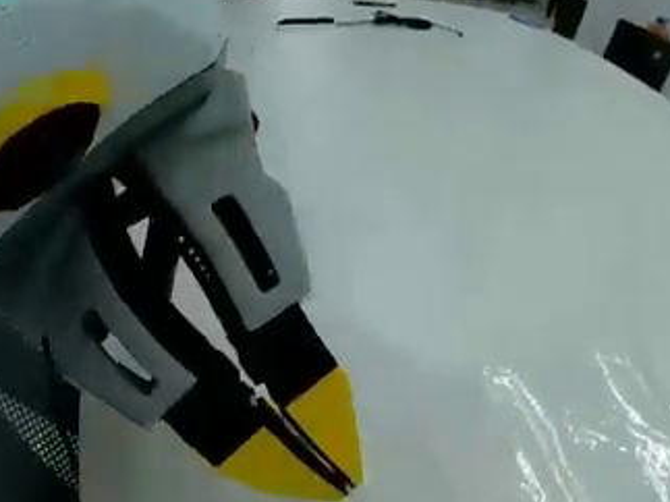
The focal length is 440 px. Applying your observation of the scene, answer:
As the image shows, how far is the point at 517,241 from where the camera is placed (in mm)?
337

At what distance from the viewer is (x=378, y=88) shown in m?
0.58

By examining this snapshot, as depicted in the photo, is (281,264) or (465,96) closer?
(281,264)

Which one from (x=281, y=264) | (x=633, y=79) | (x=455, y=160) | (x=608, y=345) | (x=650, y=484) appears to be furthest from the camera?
(x=633, y=79)

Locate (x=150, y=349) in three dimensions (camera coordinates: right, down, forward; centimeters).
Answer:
(-5.0, 2.3, 10.8)

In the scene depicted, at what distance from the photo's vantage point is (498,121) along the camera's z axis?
1.741 feet

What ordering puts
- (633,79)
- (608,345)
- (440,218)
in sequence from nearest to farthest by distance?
1. (608,345)
2. (440,218)
3. (633,79)

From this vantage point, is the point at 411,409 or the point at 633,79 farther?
the point at 633,79

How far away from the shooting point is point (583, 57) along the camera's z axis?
1.08 m

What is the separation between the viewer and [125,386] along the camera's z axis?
107 mm

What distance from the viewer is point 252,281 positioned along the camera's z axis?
112 mm

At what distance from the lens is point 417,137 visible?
0.46 meters

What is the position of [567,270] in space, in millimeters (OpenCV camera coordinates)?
(183, 11, 314)

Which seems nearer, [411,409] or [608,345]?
[411,409]

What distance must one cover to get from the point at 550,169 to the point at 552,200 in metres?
0.07

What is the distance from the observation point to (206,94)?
0.10 meters

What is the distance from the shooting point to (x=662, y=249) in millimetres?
354

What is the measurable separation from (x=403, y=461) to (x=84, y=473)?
17.1 cm

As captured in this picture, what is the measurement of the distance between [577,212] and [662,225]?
12.3cm

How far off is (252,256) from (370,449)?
13.5 centimetres

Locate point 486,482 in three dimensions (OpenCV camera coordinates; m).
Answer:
(0.072, 0.115, 0.186)

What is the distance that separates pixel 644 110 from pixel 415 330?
33.71 inches

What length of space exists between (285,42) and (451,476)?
76.4 centimetres
